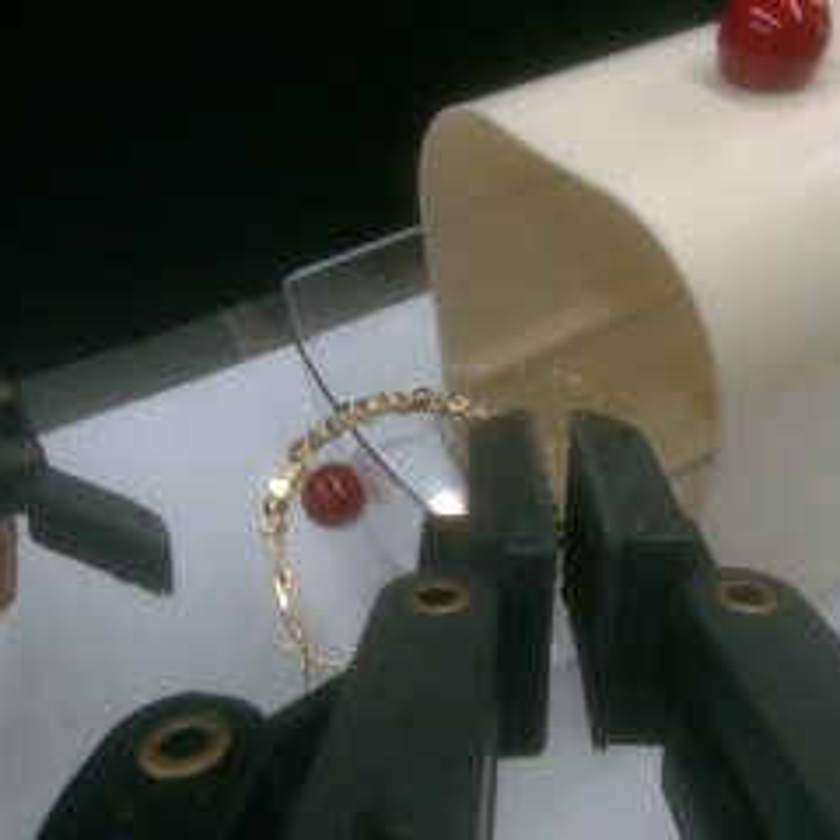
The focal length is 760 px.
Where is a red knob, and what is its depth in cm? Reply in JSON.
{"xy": [789, 50], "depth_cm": 17.2}
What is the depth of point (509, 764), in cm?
28.3
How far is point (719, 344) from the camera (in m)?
0.150
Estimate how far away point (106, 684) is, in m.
0.312
